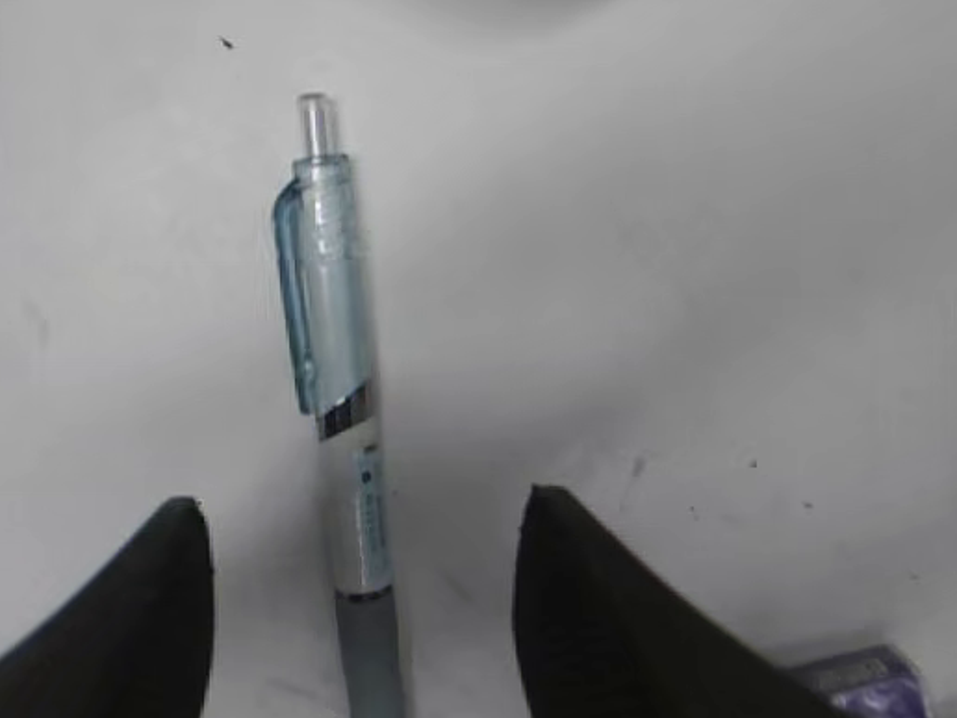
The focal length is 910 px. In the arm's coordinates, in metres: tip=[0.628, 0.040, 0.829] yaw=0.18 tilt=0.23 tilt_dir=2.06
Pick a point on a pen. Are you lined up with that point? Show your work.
Pen: at (344, 446)
Where the gripper would land: (379, 466)
Gap right in the image ≈ -0.007 m
Gap up in the image ≈ 0.003 m
Image right, in the arm's axes = (cos(yaw), sin(yaw)) = (cos(0.18), sin(0.18)) = (0.984, 0.179)
Image up, in the arm's axes = (-sin(yaw), cos(yaw)) = (-0.179, 0.984)
Move = gap right · image right + gap up · image up = -0.007 · (0.984, 0.179) + 0.003 · (-0.179, 0.984) = (-0.007, 0.002) m
Goal = tip + move = (0.628, 0.040) + (-0.007, 0.002) = (0.621, 0.042) m
Length of the move = √((-0.007)² + 0.002²) = 0.007 m
Lined up (within 0.02 m)? 0.007 < 0.02, so yes
